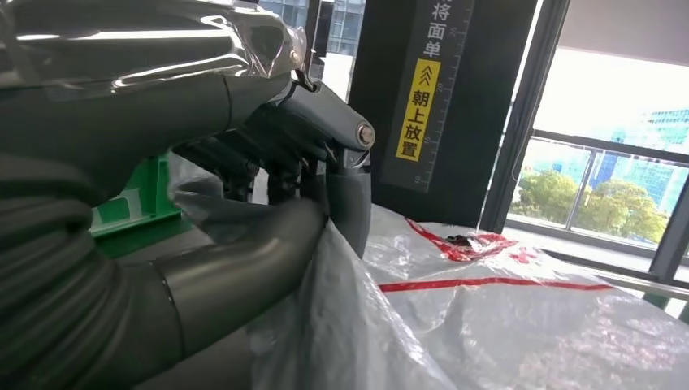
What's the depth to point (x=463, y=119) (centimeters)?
Maybe 29.9cm.
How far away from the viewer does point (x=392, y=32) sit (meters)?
0.293m, roughly.
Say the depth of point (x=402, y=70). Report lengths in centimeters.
It's about 30.0cm away.
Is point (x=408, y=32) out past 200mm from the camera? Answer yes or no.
yes
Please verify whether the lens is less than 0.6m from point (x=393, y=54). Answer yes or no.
yes
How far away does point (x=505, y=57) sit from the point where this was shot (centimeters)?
Roughly 27.7cm from the viewpoint.
